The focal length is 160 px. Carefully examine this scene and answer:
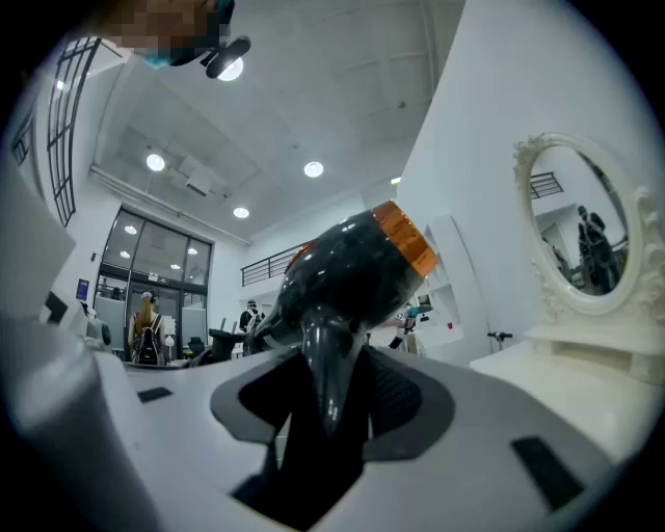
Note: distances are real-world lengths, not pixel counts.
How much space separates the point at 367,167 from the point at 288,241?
361.1 centimetres

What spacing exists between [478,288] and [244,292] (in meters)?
6.519

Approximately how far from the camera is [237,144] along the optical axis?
3.304m

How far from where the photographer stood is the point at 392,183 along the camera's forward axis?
456.4 cm

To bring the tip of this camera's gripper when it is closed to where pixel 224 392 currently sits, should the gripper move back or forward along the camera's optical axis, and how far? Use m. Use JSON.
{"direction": "back", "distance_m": 0.060}

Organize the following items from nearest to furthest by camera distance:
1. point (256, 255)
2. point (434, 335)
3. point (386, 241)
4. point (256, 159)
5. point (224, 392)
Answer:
point (224, 392) < point (386, 241) < point (434, 335) < point (256, 159) < point (256, 255)

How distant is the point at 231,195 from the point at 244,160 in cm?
141.5

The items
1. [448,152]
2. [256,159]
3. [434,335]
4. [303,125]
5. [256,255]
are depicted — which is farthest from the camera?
[256,255]

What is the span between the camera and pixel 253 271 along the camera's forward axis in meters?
5.689

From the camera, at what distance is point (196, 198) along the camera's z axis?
4223 mm

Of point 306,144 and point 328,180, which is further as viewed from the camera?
point 328,180

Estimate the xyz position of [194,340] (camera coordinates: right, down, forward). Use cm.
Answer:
(-419.7, 218.4, 355.9)

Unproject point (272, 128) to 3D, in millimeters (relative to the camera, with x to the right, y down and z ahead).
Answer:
(-1602, -3699, 3156)

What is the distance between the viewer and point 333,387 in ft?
0.270

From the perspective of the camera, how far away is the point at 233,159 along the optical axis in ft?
11.836

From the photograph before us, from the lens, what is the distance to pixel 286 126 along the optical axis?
3172 mm

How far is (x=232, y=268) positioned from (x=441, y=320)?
6671 mm

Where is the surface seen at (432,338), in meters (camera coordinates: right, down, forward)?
(1.047, 0.739, 1.408)

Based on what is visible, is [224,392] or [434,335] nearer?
[224,392]

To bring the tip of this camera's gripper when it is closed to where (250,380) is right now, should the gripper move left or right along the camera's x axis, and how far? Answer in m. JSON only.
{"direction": "left", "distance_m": 0.031}

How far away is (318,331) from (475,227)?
4.858 feet

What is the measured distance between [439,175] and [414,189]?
0.978m

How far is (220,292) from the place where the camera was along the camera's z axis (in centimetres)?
490.7

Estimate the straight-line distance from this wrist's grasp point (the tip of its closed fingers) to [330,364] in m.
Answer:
0.019

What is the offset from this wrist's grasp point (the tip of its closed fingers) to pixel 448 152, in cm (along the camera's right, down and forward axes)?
(95.0, -100.7, 82.8)

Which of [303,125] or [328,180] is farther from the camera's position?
[328,180]

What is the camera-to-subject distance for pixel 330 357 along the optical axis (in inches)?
3.63
